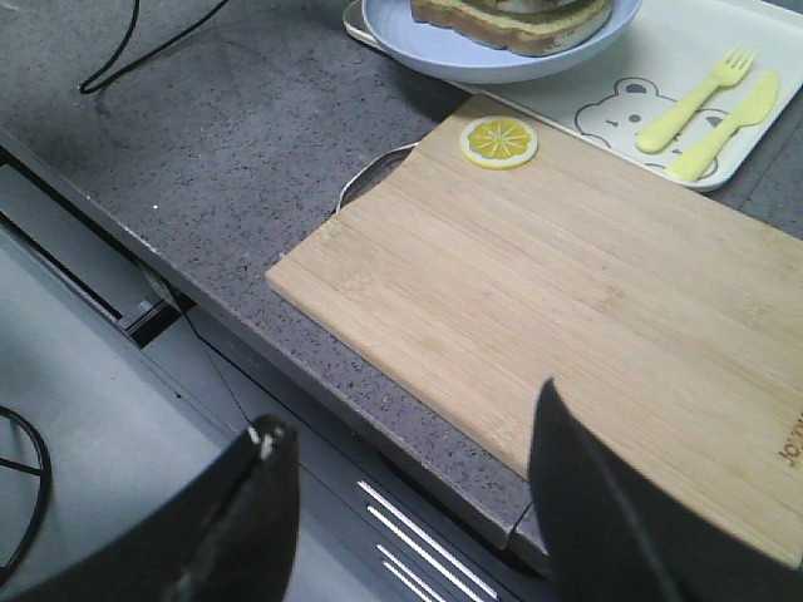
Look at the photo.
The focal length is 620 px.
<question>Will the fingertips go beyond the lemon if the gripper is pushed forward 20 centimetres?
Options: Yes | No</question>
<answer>No</answer>
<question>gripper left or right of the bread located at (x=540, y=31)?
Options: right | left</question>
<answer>left</answer>
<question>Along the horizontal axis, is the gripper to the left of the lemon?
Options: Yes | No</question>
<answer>Yes</answer>
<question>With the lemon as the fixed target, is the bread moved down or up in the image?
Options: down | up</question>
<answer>down</answer>
